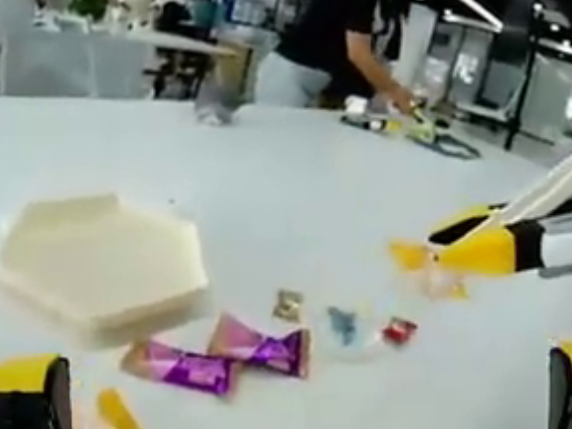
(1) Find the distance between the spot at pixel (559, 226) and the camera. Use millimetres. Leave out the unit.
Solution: 219
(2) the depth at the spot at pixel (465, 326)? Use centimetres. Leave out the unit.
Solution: 44.8
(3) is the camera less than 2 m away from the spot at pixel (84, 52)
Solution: yes
